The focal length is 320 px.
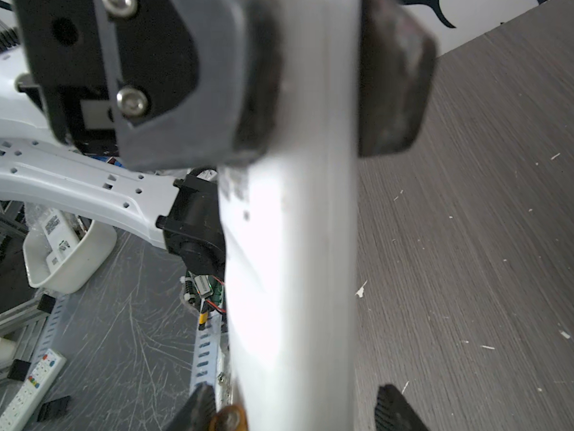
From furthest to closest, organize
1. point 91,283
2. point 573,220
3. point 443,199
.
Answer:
point 91,283, point 443,199, point 573,220

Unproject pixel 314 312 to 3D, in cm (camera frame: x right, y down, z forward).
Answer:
(0.5, 1.6, 5.5)

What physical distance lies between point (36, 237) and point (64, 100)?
2.600 ft

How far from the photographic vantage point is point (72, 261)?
608 mm

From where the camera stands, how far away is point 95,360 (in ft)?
1.685

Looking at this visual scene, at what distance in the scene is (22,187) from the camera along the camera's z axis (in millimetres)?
323

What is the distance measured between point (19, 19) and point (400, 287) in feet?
1.114

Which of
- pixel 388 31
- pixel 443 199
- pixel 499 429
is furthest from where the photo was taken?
pixel 443 199

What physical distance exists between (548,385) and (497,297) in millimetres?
71

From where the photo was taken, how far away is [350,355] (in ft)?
0.198

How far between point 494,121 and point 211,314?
1.412 ft

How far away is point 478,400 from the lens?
260 mm

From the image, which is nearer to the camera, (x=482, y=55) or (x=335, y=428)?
(x=335, y=428)

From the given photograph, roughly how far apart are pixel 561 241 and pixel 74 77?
1.223 ft

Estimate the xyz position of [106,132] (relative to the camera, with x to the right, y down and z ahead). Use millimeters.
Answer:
(-61, -26, 112)

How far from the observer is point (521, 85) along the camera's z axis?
0.397 metres

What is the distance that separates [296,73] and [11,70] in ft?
0.909

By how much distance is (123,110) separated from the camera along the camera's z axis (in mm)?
84

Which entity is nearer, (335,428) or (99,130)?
(335,428)

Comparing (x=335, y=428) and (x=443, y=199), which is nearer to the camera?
(x=335, y=428)

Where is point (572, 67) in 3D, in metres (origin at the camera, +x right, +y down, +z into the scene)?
(0.341, -0.165, 0.373)

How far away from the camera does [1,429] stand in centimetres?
50.3

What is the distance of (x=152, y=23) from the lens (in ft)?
0.255
